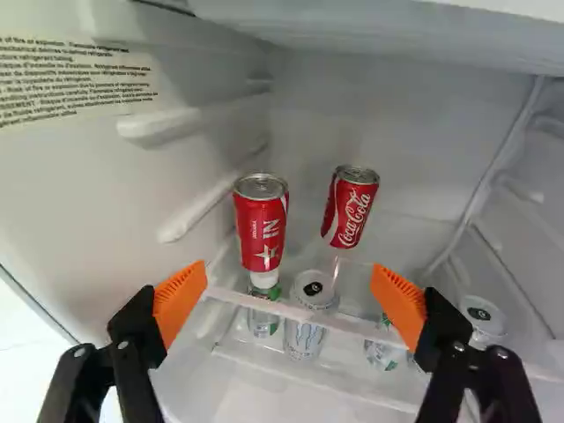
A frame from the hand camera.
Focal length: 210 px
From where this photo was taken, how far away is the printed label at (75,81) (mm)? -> 96
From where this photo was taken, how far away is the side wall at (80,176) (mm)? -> 109
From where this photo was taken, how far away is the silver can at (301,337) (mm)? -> 282
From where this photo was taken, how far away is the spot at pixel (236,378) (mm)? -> 449
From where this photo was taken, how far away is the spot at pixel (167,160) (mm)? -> 165
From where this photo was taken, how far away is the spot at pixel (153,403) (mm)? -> 79
